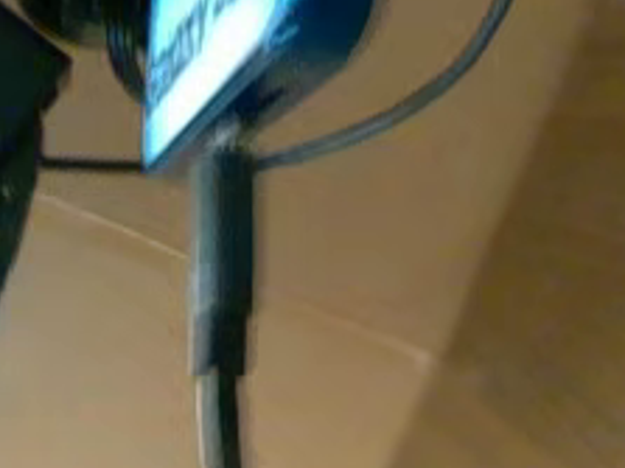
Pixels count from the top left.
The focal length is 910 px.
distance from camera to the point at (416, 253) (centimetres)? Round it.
About 90 cm from the camera.
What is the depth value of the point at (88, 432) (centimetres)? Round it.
84 cm, roughly.
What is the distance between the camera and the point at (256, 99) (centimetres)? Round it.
About 9 cm.
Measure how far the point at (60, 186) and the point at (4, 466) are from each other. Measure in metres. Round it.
0.26 m
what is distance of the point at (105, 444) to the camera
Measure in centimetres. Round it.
84 cm.
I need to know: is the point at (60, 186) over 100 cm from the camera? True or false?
False.
